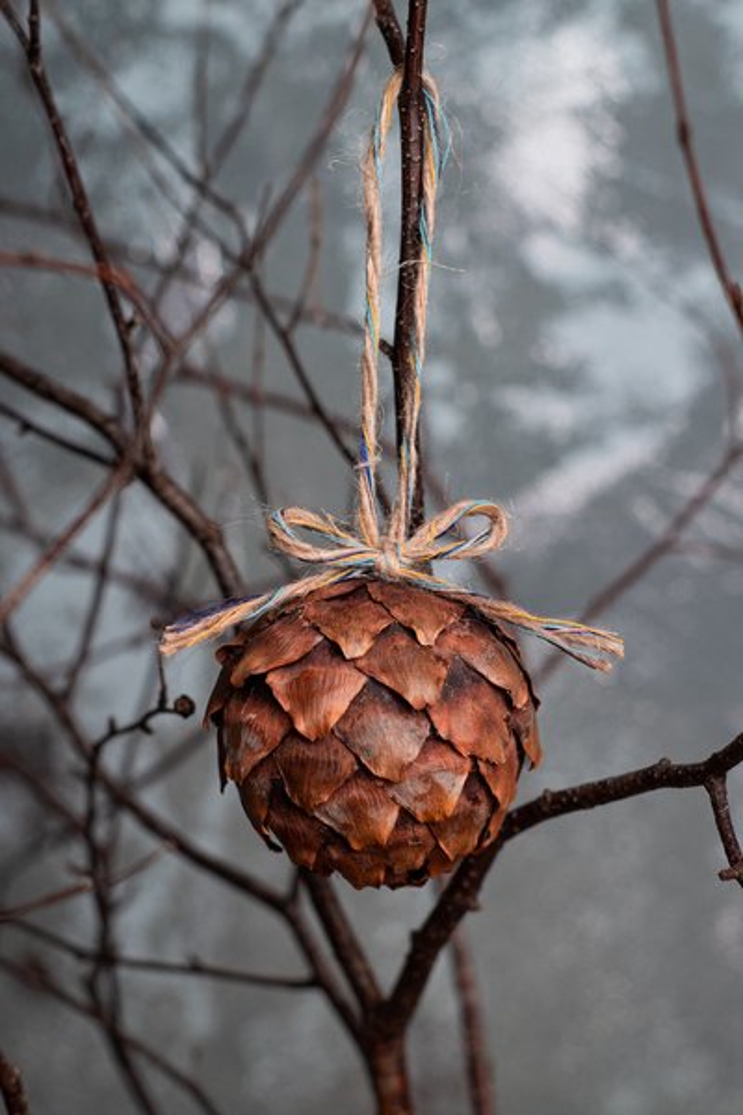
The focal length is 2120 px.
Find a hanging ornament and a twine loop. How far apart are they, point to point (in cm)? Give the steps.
Hanging ornament: at (379, 647), depth ≈ 49.0 cm
Twine loop: at (394, 534), depth ≈ 52.1 cm
Gap in the image plane ≈ 2.7 cm
Depth gap = 52.1 - 49.0 = 3.1 cm
Total distance = √(gap in the image plane² + depth gap²) = √(2.7² + 3.1²) = 4.1 cm
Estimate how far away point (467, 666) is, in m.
0.496
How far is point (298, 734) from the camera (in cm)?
48.8
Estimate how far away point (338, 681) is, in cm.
48.7
